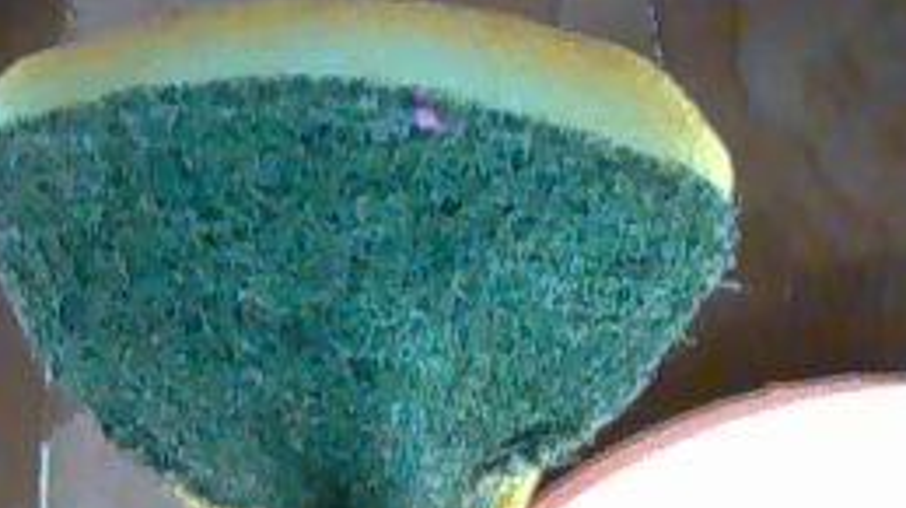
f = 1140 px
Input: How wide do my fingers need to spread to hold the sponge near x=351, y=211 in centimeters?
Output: 5.5 cm
